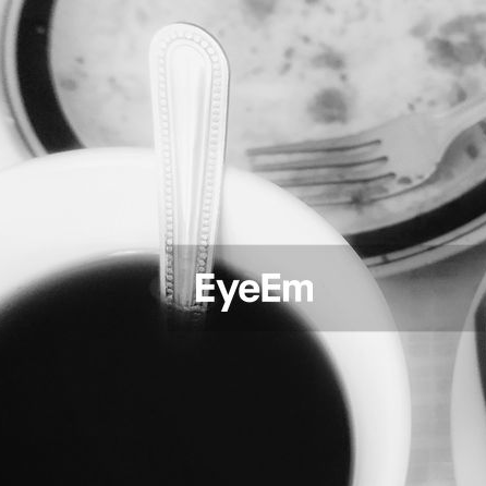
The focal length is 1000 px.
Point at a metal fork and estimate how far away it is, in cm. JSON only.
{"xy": [435, 132], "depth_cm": 21.3}
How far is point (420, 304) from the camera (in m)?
0.21
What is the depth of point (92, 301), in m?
0.17
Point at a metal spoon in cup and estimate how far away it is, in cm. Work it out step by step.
Position in the image: (189, 157)
Edge pixels: (186, 316), (189, 25)
Size in the image = sqrt((189 - 186)^2 + (316 - 25)^2) = 291 px
True size: about 4.3 cm
Distance from the camera = focal length * true size / size in the image = 1000 * 4.3 / 291 = 14.8 cm
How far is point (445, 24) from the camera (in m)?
0.24
